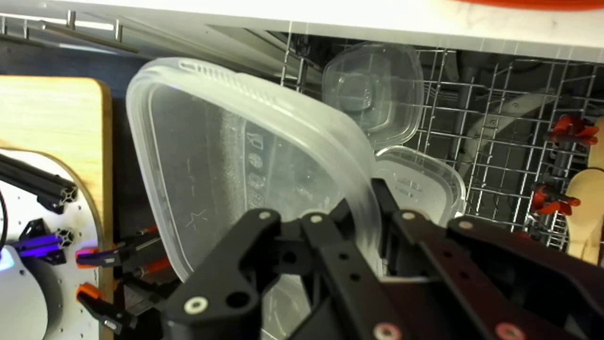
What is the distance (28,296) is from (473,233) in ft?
2.044

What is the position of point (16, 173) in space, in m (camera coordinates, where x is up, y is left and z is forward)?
(-0.004, 0.417, 0.503)

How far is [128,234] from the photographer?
61.5 cm

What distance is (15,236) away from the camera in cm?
53.7

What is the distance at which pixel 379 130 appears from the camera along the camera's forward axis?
540 mm

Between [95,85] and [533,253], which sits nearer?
[533,253]

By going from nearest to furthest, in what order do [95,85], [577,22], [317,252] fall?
[317,252], [577,22], [95,85]

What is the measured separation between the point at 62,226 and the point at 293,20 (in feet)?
1.614

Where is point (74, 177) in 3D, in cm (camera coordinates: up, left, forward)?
(-1.1, 33.7, 50.9)

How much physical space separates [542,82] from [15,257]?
2.748 feet

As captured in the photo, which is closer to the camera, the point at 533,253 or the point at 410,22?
the point at 533,253

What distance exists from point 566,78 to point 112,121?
69.6 cm

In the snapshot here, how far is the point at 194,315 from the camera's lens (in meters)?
0.081

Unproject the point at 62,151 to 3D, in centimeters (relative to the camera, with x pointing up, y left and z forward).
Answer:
(2.8, 35.8, 51.5)

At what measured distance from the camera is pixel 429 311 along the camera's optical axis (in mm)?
85

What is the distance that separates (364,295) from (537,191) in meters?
0.550

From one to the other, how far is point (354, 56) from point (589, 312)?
501 mm

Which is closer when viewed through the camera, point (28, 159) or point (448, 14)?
point (448, 14)

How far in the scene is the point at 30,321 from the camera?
19.99 inches

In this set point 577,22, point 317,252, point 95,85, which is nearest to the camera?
point 317,252

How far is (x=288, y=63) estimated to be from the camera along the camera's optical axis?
19.59 inches

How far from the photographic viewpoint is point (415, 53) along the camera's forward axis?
20.77 inches

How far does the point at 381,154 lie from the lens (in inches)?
20.98
